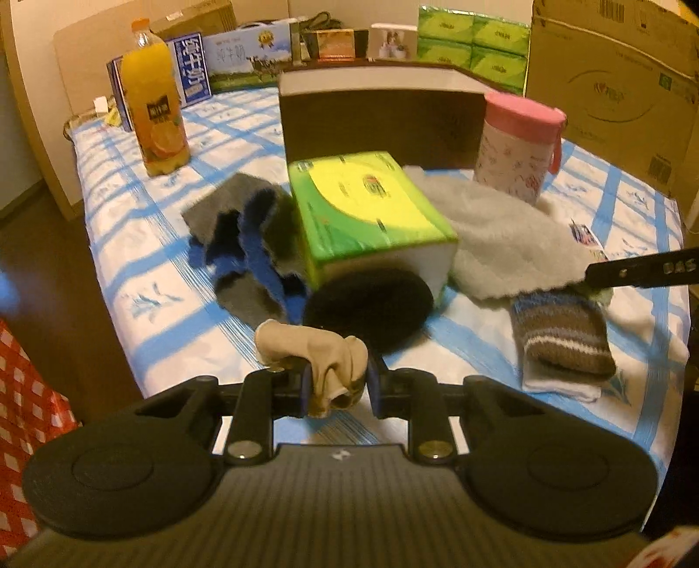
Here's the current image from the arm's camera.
Give the depth of the brown open box at (380, 117) relative to the camera. Give it in inches. Reply in plain English.
The brown open box at (380, 117) is at a depth of 14.2 in.

Give the depth of the white fluffy cloth at (502, 244) relative to the camera. Give it in inches. Reply in plain English.
The white fluffy cloth at (502, 244) is at a depth of 10.0 in.

Give the depth of the orange juice bottle at (153, 101) relative to the camera. Give it in inches. Reply in plain English.
The orange juice bottle at (153, 101) is at a depth of 15.2 in.

Give the depth of the green tissue pack at (367, 205) relative to the camera. Give it in inches. Reply in plain English.
The green tissue pack at (367, 205) is at a depth of 8.7 in.

Give the depth of the crumpled beige sock at (315, 344) relative to the camera. Give it in inches. Reply in plain English.
The crumpled beige sock at (315, 344) is at a depth of 4.9 in.

